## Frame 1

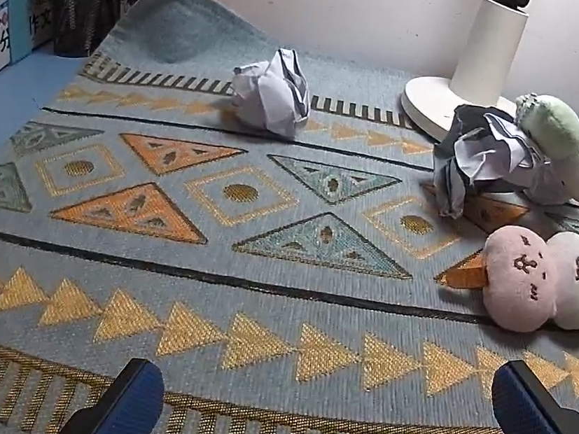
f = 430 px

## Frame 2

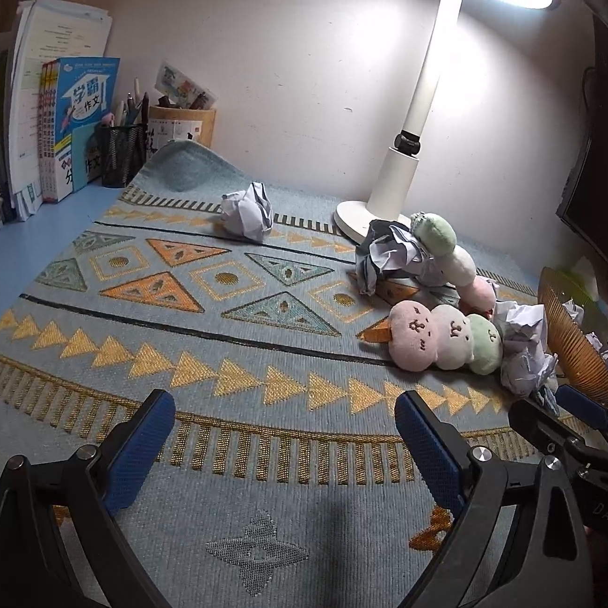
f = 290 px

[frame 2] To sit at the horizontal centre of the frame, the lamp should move left.
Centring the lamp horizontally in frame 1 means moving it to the left.
